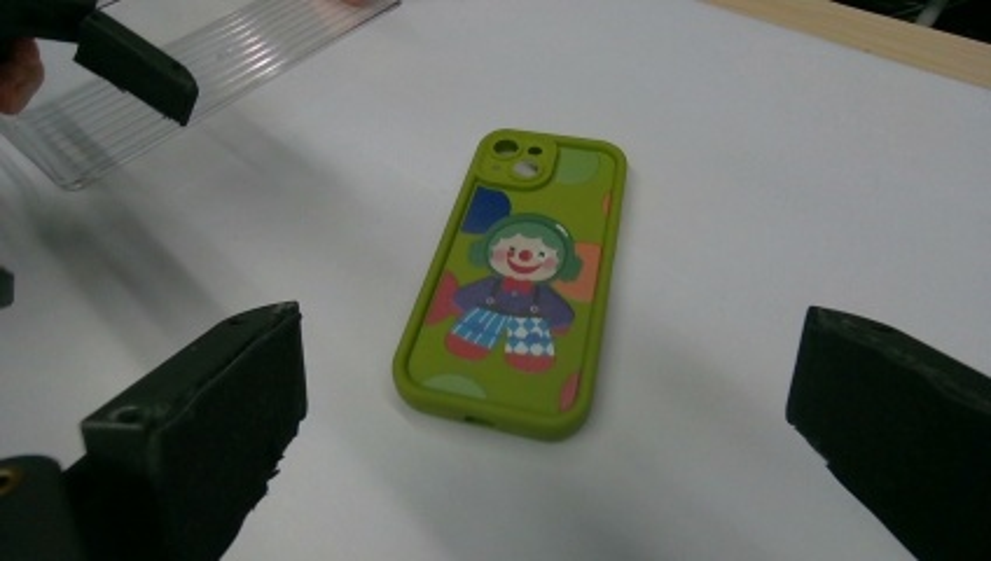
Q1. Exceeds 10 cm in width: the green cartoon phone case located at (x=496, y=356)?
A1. no

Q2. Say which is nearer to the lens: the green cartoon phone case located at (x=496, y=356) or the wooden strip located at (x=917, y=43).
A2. Closer: the green cartoon phone case

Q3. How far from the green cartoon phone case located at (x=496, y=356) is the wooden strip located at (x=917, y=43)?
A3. Roughly 373 mm.

